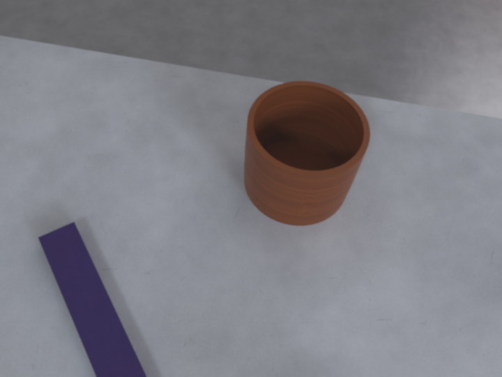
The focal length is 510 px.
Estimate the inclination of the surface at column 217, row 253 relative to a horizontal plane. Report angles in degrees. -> Roughly 0°
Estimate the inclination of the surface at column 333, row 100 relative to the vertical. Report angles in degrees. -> Roughly 0°
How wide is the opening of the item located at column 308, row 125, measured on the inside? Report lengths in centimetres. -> Roughly 6 centimeters
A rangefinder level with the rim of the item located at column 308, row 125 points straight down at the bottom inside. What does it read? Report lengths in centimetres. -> Roughly 5 centimeters
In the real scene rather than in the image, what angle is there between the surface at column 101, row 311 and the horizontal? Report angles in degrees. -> Roughly 0°
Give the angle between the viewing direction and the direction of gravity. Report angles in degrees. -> Roughly 34°
